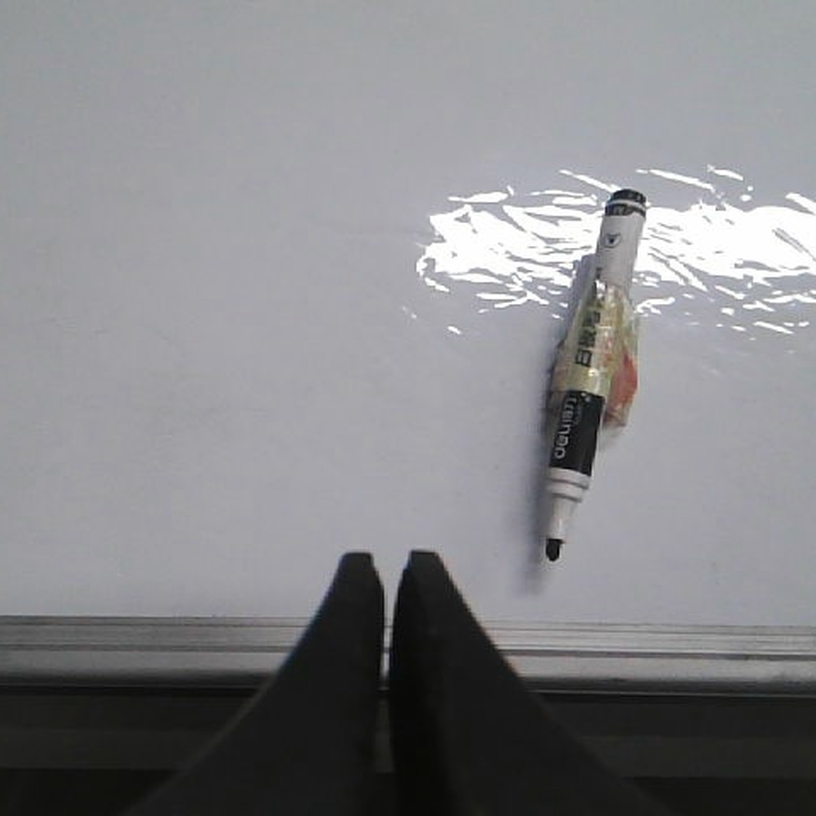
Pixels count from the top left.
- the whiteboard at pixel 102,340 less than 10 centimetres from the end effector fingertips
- No.
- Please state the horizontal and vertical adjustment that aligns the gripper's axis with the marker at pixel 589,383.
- 7.0 centimetres right and 3.1 centimetres down.
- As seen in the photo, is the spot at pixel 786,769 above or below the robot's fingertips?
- Below.
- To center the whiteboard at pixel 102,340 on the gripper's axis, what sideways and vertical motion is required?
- 10.2 centimetres left and 2.5 centimetres down.
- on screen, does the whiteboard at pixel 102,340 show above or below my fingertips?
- Above.
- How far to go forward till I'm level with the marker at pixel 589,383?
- Around 16.7 centimetres.
